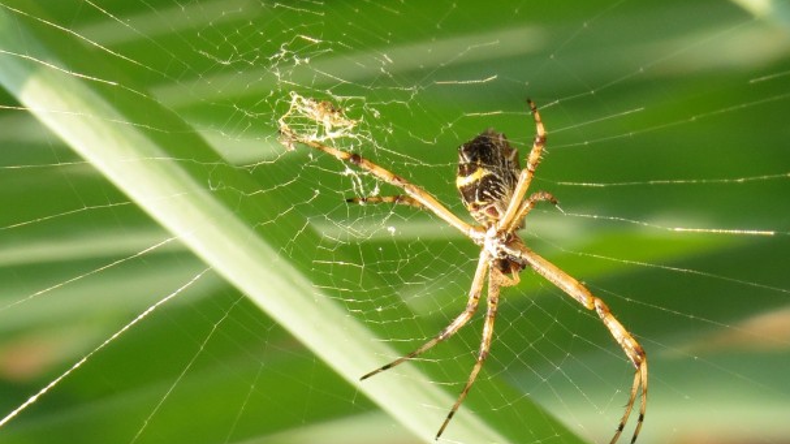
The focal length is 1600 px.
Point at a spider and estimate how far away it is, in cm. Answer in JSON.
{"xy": [490, 232], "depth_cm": 16.4}
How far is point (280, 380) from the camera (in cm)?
12.0
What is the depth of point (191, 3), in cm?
14.2
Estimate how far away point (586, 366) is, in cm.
15.4
